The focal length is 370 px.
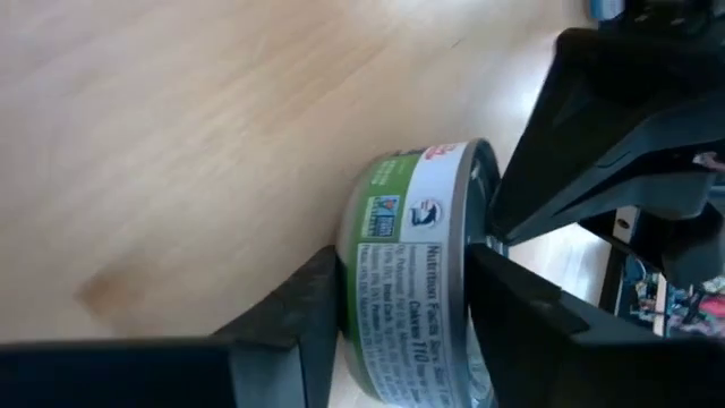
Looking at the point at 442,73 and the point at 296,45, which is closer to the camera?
the point at 296,45

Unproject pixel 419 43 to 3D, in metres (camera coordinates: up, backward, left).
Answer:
(0.054, -0.123, -0.019)

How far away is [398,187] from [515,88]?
5.15 inches

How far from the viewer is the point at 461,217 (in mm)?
88

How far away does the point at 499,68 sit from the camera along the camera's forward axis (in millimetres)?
172

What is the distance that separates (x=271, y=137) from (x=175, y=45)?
26 millimetres

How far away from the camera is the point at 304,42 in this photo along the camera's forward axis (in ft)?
0.289

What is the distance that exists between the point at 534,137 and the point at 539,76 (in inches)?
4.65

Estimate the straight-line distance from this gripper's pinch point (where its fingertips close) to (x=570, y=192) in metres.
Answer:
0.059

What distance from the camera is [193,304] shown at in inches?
2.86

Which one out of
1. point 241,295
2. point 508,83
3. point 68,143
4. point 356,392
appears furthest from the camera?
point 508,83

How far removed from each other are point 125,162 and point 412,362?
0.074 m

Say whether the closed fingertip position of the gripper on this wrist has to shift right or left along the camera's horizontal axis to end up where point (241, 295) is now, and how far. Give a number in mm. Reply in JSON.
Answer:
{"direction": "left", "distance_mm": 37}

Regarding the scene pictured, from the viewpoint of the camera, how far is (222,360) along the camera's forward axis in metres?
0.036

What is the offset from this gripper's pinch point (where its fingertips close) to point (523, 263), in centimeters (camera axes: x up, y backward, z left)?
(-1.8, -11.4, -8.8)

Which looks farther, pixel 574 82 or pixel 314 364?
pixel 574 82

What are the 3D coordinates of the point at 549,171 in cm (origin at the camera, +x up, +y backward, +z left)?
(1.0, -11.6, -6.0)

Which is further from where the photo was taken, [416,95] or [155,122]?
[416,95]

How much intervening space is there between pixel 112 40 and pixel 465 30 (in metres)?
0.125

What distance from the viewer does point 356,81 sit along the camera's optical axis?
102 millimetres

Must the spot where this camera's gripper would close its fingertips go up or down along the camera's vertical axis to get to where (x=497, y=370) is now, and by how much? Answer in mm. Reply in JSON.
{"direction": "down", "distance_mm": 18}

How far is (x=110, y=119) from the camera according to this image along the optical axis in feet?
0.197

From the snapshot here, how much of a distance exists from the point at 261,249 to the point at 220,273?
11 mm

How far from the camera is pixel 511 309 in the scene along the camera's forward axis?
0.244 ft

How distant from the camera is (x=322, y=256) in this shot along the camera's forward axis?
0.094m

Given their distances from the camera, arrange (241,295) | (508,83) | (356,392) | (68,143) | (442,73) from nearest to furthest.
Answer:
1. (68,143)
2. (241,295)
3. (356,392)
4. (442,73)
5. (508,83)

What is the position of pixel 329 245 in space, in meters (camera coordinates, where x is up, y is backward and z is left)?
(-0.011, -0.100, 0.009)
